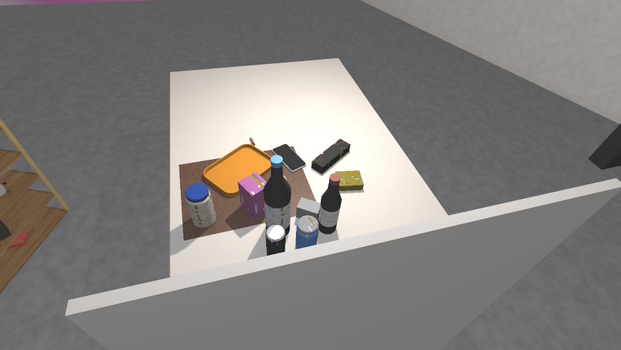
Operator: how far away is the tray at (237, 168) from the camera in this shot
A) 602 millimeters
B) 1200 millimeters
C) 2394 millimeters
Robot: B)
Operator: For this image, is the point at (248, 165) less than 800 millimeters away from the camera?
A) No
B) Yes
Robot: A)
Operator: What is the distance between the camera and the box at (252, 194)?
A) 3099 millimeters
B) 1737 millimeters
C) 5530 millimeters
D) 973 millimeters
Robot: D)
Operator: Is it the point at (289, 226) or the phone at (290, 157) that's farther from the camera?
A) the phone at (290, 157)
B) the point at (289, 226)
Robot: A)
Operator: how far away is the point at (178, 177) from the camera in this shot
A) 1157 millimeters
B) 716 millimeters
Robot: A)
